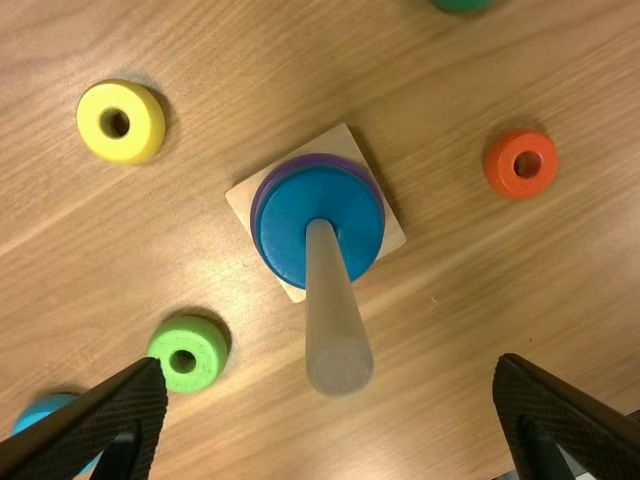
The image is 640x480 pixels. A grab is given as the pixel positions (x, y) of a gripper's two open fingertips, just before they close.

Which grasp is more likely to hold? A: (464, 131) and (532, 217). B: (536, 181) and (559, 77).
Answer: A

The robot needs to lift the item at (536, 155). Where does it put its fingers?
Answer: [[503, 212], [524, 111]]

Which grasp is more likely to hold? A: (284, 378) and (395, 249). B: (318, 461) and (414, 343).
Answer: A

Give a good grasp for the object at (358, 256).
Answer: [[265, 291], [392, 279]]

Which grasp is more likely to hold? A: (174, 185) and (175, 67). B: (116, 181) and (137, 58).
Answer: B

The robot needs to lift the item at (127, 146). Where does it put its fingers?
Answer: [[129, 62], [129, 181]]

